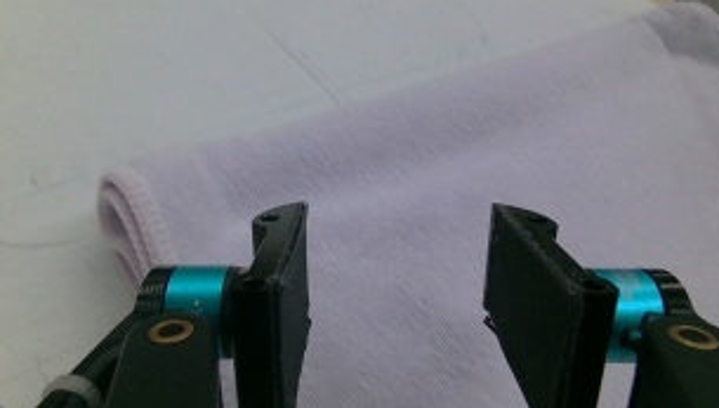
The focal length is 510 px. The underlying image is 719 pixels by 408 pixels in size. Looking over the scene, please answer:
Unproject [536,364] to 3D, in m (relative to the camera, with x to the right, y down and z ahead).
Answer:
(0.029, 0.026, 0.082)

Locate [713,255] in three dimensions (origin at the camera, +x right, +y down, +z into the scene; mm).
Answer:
(151, 22, 219)

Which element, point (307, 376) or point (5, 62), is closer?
point (307, 376)

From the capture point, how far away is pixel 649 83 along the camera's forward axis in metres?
0.313

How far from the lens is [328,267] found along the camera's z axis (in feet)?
0.546

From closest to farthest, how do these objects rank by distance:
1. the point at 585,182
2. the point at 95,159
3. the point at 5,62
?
the point at 95,159, the point at 5,62, the point at 585,182

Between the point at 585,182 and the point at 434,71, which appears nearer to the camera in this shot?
the point at 585,182

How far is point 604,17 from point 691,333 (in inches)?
14.14

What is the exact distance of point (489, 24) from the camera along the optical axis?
31.5cm

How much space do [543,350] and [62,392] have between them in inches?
2.69

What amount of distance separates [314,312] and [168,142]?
85mm

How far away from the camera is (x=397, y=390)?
14.3cm

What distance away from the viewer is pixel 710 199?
248 mm

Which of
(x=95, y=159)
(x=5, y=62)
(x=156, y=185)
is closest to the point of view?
(x=156, y=185)

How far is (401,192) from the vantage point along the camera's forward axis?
198mm

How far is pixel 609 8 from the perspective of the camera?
38.3cm

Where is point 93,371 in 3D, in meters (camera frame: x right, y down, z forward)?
(-0.035, 0.022, 0.066)

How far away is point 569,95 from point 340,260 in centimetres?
17.3

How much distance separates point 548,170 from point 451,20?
12.4 cm

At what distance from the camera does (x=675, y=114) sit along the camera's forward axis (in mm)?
297

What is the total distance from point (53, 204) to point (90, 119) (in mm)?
42

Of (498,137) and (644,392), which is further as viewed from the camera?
(498,137)

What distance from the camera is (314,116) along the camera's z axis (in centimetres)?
20.9
